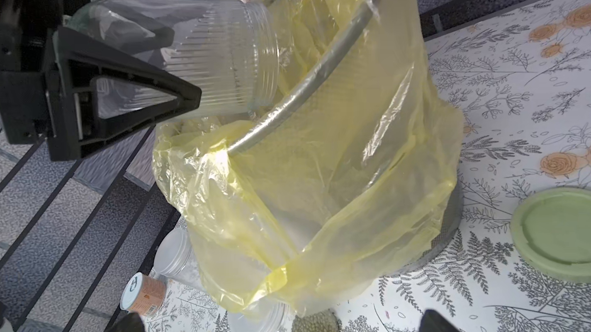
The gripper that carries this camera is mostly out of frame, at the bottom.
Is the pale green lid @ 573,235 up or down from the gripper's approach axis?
Down

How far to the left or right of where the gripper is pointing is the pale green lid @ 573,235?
Right 26.1 centimetres

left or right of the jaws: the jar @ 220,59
Left

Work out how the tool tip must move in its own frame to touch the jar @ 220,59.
Left 4.1 centimetres, up 6.5 centimetres and forward 13.9 centimetres

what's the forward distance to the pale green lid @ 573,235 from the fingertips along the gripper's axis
~13.5 centimetres

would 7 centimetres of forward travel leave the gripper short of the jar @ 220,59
Yes

